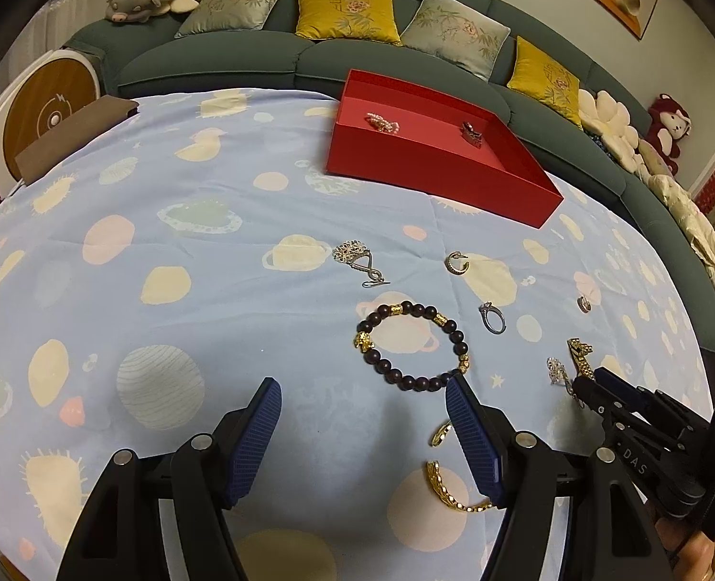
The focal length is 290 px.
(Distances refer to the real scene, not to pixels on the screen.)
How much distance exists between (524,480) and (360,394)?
0.10m

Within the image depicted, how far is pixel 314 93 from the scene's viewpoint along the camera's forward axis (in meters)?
0.35

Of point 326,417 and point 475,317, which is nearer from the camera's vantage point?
point 326,417

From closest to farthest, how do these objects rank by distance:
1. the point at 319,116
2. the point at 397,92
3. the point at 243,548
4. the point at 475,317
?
1. the point at 243,548
2. the point at 475,317
3. the point at 319,116
4. the point at 397,92

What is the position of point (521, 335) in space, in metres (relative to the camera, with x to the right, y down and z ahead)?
(0.118, 0.031, 0.189)

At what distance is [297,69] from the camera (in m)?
0.69

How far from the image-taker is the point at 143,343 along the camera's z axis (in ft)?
0.43

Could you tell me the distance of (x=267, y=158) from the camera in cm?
24.6

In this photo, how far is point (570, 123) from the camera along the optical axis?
0.90 m

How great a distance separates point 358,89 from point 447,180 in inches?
9.71

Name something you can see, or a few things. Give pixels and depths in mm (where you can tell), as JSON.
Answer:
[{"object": "red tray", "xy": [438, 173], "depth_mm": 239}, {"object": "silver brooch", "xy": [359, 258], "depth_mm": 197}, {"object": "dark beaded bracelet", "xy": [413, 342]}, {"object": "gold cuff bracelet", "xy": [438, 484]}]

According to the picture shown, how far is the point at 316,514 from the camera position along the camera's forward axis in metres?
0.10

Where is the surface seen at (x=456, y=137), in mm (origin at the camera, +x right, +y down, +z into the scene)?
(141, -224, 373)

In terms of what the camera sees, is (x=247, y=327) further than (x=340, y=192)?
No

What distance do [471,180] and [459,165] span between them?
0.02 meters

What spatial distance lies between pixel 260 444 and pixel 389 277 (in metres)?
0.13

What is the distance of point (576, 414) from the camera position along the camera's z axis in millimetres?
160

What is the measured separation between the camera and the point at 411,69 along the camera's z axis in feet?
2.36
